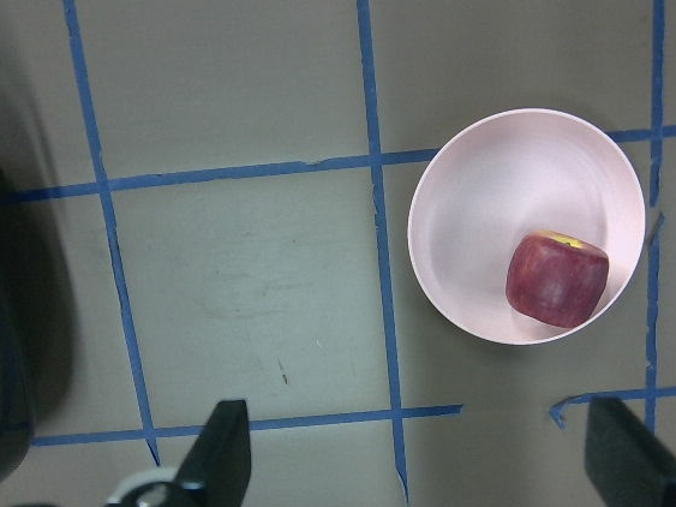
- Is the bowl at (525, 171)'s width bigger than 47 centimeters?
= No.
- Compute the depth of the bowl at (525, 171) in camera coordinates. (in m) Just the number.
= 0.476
